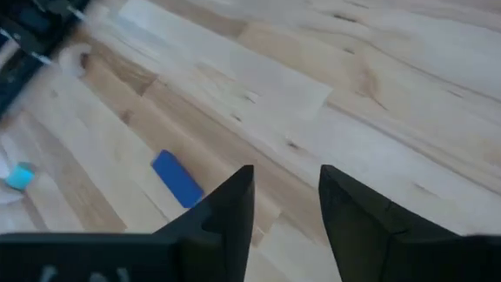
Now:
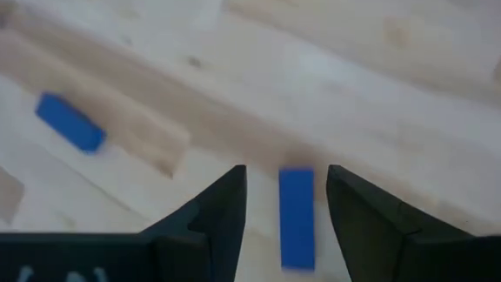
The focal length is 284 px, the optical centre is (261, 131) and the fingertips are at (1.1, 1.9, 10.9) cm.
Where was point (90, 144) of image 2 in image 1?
[190, 200]
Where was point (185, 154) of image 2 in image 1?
[273, 228]
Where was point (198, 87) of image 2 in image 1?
[292, 167]
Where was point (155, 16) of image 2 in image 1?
[265, 102]
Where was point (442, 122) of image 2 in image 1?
out of view
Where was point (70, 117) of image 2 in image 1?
[179, 174]
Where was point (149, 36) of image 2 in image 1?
[256, 117]
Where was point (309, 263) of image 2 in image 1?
out of view
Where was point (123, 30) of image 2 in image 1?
[237, 110]
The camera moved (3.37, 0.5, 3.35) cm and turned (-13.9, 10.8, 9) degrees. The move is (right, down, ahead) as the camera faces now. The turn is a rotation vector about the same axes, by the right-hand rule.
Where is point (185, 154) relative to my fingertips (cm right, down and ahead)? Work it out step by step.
Same point in image 1: (273, 228)
Lens distortion: small
Corrected for the turn = (273, 228) rotated by (13.9, -10.8, -9) degrees = (229, 157)
Shift in x = 229 - 185 = 44 px
Pixels from centre = 229 - 261 = -32 px
Depth = (focal length * move right - pixels from centre * move ahead) / shift = (284 * 3.37 - (-32) * 3.35) / 44 = (957.08 - (-107.2)) / 44 = 1064.28 / 44 = 24.2 cm
Right of the camera = (x - centre x) * depth / focal length = (185 - 261) * 24.2 / 284 = -6.5 cm
Down from the camera = (y - centre y) * depth / focal length = (154 - 131) * 24.2 / 284 = 2.0 cm
From the fingertips = (right, down, depth) - fingertips = (-6.5, 2.0, 24.2) - (1.1, 1.9, 10.9) = (-7.6, 0.1, 13.3) cm
Would closing now pinch that exact spot? no
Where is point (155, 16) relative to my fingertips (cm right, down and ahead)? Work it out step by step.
Same point in image 1: (265, 102)
Lens distortion: small
Corrected for the turn = (265, 102) rotated by (13.9, -10.8, -9) degrees = (199, 32)
Shift in x = 199 - 155 = 44 px
Pixels from centre = 199 - 261 = -62 px
Depth = (focal length * move right - pixels from centre * move ahead) / shift = (284 * 3.37 - (-62) * 3.35) / 44 = (957.08 - (-207.7)) / 44 = 1164.78 / 44 = 26.5 cm
Right of the camera ≈ -10.0 cm
Down from the camera ≈ -10.8 cm
From the fingertips = (right, down, depth) - fingertips = (-10.0, -10.8, 26.5) - (1.1, 1.9, 10.9) = (-11.1, -12.7, 15.6) cm
Would closing now pinch that exact spot? no
